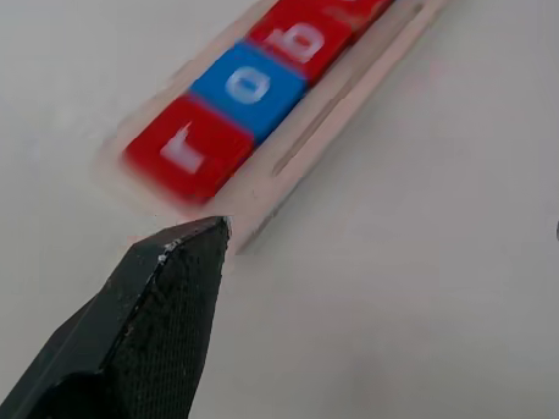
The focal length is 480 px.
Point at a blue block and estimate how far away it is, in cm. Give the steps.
Location: (247, 86)
Edge pixels: (216, 61), (286, 114)
Span in pixels = sqrt((286 - 216)^2 + (114 - 61)^2) = 88 px
Physical span: about 3.3 cm
Distance from the camera = focal length * physical span / span in pixels = 480 * 3.3 / 88 = 18.0 cm
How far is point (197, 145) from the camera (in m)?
0.16
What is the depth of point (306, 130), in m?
0.18
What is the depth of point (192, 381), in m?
0.08
